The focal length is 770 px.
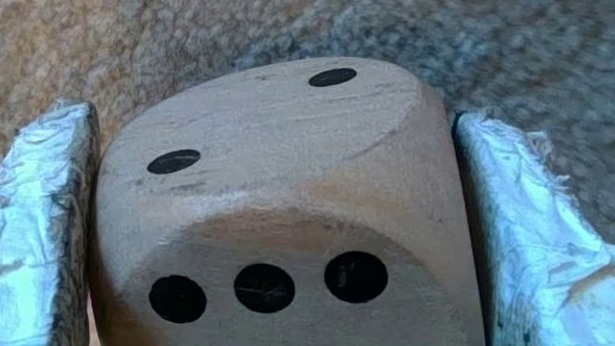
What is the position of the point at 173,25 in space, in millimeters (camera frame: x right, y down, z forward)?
(-26, -29, 147)

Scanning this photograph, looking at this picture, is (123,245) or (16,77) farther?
(16,77)

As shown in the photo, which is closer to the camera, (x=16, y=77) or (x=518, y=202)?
(x=518, y=202)

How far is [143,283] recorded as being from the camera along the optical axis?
0.330ft

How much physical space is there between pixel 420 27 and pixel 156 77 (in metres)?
0.052

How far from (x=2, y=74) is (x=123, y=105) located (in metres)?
0.027

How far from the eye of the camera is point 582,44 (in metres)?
0.141

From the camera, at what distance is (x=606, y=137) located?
0.147 m

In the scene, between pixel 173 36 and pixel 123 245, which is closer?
pixel 123 245

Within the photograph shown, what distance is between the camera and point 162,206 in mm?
99

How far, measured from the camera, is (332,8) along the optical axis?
143 millimetres

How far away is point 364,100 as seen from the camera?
0.115m

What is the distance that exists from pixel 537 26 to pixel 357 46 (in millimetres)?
31

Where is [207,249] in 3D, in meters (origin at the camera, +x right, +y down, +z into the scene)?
(-0.013, 0.010, 0.097)

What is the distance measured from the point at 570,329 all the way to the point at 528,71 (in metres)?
0.065

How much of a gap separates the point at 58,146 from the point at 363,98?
4.6 centimetres

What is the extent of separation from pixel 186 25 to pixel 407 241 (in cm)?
7.2

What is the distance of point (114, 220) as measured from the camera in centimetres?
10.3

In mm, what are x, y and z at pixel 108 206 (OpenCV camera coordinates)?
(-28, 5, 106)

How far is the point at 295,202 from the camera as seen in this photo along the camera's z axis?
0.094 metres

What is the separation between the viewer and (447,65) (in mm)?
145
